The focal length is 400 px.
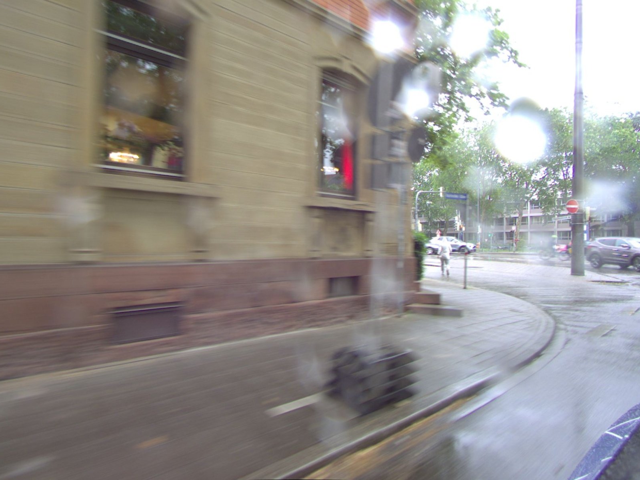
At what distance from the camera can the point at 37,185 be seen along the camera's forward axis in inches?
141

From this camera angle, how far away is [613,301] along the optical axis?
1018cm

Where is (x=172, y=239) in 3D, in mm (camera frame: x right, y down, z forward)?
(-1696, -10, 4470)

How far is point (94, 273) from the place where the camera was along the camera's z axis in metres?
3.85

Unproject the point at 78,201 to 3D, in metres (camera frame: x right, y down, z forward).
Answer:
(-2.38, -0.37, 3.79)

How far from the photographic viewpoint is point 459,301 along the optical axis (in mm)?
9356

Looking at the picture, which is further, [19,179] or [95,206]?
[95,206]

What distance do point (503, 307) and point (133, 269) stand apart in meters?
7.75

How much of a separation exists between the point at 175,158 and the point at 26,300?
202 cm

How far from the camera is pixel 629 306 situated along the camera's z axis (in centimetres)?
951

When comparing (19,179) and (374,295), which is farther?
(374,295)

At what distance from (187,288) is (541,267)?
2149 cm

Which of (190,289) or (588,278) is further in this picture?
(588,278)

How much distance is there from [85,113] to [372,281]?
4.70 m

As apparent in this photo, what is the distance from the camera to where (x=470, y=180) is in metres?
67.3

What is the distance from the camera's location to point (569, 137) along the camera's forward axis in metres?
51.7

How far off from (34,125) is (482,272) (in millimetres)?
18675

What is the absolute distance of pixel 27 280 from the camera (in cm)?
349

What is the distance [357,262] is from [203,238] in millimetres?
2731

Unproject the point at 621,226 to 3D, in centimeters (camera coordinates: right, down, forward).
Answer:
(5147, -222, 7090)

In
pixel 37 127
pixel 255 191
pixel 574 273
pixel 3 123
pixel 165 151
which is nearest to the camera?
pixel 3 123

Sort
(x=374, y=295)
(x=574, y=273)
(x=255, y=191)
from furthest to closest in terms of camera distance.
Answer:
(x=574, y=273), (x=374, y=295), (x=255, y=191)

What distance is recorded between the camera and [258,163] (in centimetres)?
526
